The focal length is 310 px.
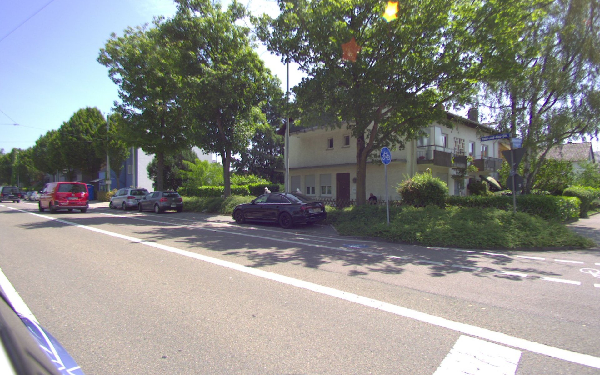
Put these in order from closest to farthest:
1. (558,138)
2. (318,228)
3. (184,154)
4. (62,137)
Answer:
(318,228) → (558,138) → (184,154) → (62,137)

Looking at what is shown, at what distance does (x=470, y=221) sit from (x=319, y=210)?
17.9 feet

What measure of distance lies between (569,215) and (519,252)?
1021cm

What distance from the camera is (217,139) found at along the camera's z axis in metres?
19.2

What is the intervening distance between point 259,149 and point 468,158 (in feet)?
87.3

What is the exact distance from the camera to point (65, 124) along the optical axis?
45.3m

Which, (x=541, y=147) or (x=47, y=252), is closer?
(x=47, y=252)

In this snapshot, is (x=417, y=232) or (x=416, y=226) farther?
(x=416, y=226)

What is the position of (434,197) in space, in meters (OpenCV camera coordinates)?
(6.69, 0.51, 14.97)

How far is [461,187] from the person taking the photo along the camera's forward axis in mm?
22051

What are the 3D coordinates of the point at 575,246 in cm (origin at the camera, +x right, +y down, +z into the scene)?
(814, 168, 907)

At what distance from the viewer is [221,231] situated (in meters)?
11.6

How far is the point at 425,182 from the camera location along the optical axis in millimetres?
15330

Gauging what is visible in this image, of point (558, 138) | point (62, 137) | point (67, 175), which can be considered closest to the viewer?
point (558, 138)

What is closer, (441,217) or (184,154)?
(441,217)

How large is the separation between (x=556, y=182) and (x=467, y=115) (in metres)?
11.1

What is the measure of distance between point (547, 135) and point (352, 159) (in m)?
10.8

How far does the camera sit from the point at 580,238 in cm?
931

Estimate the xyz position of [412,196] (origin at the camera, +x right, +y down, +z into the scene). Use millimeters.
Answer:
(5878, 473, 15611)

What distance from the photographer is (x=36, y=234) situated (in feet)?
33.6

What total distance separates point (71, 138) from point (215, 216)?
37.6 meters

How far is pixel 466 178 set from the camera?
2165 cm

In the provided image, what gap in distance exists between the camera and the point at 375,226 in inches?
440
